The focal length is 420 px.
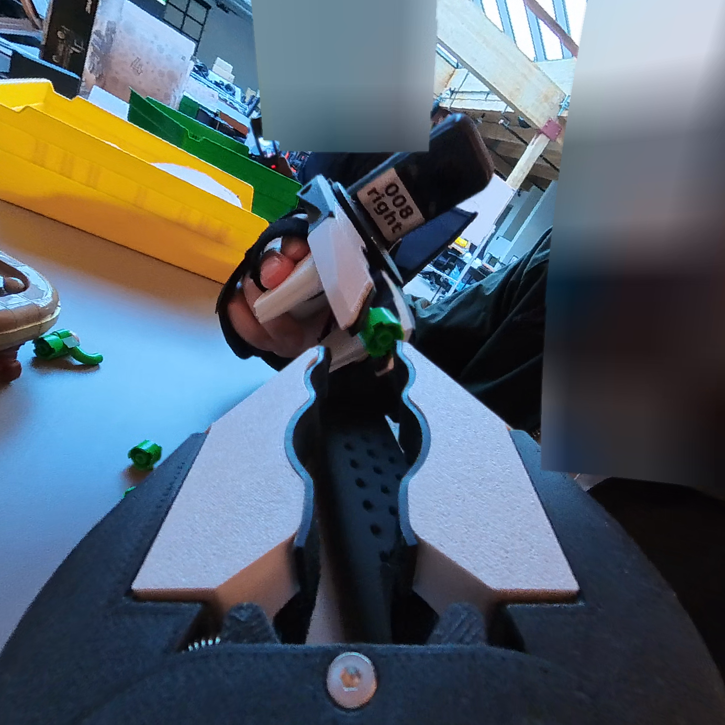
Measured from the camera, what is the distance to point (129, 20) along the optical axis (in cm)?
125.9

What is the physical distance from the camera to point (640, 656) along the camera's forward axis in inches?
2.10

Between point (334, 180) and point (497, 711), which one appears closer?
point (497, 711)

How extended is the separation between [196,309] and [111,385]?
185mm

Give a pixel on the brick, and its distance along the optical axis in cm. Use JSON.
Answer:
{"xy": [381, 325], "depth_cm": 15.5}

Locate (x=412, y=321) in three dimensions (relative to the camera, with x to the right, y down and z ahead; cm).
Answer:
(2.6, -2.1, 22.7)

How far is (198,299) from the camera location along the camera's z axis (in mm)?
494

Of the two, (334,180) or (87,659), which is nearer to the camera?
(87,659)

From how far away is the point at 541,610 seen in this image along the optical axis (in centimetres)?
5.9

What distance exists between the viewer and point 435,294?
4159 mm

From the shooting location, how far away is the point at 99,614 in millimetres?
59

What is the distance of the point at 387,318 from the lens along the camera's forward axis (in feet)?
0.504

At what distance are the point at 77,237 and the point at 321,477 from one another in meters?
0.393

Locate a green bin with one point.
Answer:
[210,140]

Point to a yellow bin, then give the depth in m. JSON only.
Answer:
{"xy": [107, 178], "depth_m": 0.464}

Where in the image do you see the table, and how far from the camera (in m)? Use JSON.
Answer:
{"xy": [87, 445], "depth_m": 0.248}

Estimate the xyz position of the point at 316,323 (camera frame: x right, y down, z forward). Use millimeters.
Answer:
(-28, -23, 257)

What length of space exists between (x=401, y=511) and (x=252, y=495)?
1.10 inches

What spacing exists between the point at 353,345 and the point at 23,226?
1.388 feet

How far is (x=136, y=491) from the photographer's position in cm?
7.9
